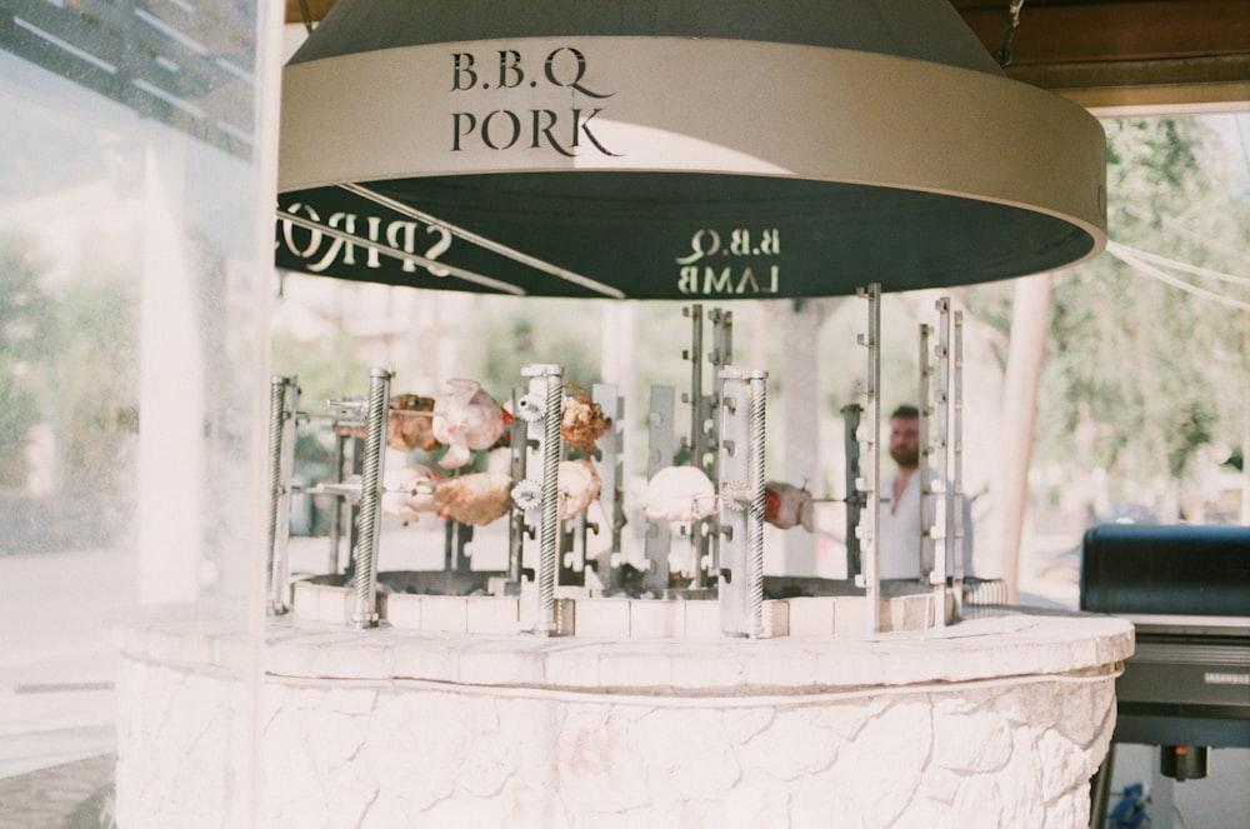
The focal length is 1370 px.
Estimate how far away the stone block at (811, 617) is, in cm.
390.3
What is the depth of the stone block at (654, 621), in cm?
376.4
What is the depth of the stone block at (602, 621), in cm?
379.5
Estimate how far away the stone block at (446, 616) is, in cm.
388.1
